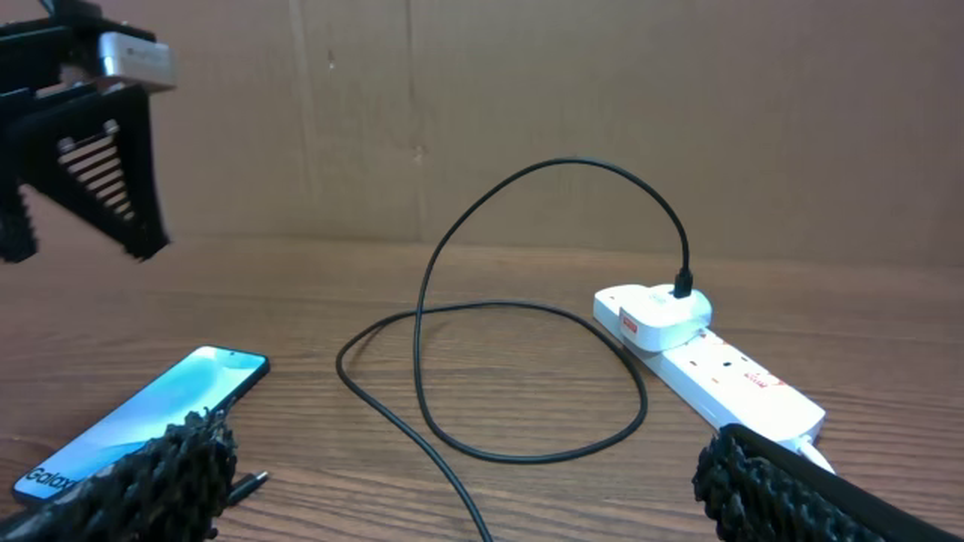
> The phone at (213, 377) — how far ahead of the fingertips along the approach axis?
24.5 cm or so.
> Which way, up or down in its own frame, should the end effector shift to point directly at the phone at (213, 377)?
Go down.
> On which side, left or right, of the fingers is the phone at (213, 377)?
From what I can see, left.
